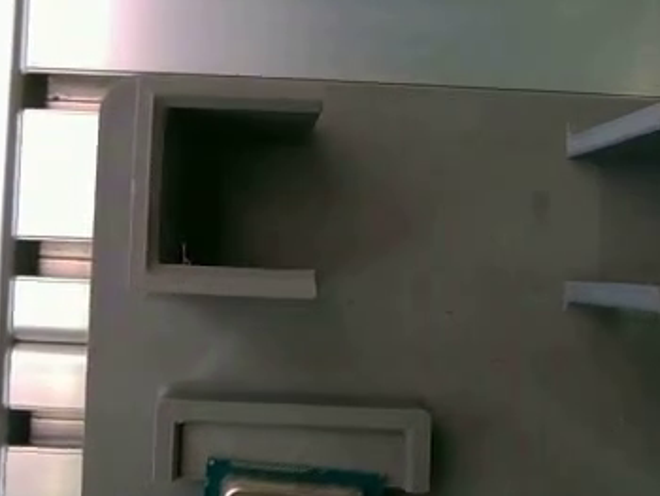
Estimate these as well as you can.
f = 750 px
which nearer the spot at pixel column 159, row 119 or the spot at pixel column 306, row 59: spot at pixel column 159, row 119
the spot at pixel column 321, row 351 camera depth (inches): 6.7
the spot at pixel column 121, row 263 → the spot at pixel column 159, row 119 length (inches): 1.9
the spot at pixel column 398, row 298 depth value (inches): 6.8
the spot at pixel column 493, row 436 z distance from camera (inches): 6.9
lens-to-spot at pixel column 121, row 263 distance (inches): 6.6
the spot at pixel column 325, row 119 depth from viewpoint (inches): 6.8
